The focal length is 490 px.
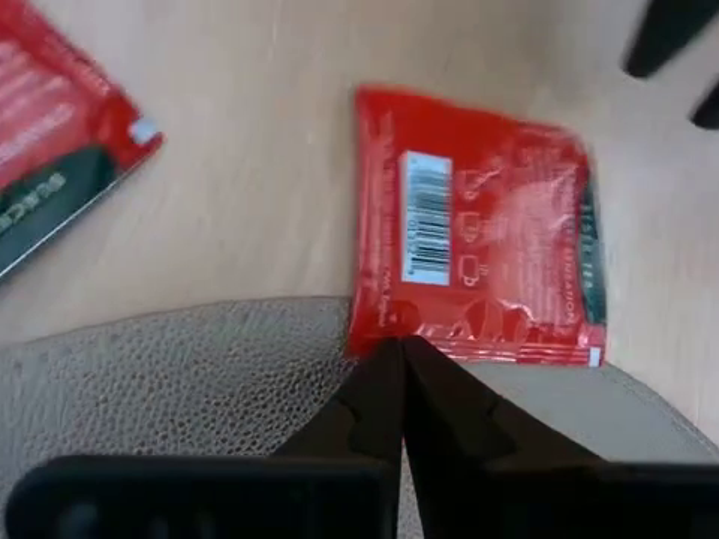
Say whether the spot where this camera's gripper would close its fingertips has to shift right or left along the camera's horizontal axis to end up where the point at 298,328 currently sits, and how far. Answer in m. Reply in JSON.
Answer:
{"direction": "left", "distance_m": 0.019}

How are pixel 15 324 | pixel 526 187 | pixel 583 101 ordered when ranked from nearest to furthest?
1. pixel 15 324
2. pixel 526 187
3. pixel 583 101

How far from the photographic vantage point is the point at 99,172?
89 millimetres

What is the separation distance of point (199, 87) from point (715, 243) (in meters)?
0.172

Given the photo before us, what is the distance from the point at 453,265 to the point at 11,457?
3.74 inches

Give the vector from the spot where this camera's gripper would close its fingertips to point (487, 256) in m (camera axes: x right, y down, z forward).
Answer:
(0.026, -0.023, 0.012)

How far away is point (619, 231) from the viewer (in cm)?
15.0

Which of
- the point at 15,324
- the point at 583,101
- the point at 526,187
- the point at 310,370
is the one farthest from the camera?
the point at 583,101

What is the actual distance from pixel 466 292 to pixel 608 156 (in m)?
0.075

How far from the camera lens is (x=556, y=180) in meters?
0.137

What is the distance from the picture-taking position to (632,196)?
155 mm

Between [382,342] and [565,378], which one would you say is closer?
[382,342]

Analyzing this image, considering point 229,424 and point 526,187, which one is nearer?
point 229,424

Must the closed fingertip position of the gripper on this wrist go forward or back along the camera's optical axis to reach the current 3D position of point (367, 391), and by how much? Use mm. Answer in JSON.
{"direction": "back", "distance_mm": 34}

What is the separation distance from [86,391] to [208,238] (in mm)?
36

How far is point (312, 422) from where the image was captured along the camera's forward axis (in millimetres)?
65

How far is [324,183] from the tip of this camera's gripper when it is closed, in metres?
0.042

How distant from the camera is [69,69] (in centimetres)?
8.8

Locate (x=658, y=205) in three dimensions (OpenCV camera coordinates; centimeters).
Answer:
(9.6, -2.1, 16.0)

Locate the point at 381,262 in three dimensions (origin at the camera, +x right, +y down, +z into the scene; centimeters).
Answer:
(0.5, -0.1, 10.9)

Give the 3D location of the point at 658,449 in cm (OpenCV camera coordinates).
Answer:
(8.6, 5.2, 14.2)

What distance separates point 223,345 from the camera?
0.314ft

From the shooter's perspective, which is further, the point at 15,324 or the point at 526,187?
the point at 526,187

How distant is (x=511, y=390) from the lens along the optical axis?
0.401ft

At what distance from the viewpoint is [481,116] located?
130mm

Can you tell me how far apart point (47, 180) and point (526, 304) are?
0.109 metres

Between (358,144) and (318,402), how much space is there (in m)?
0.060
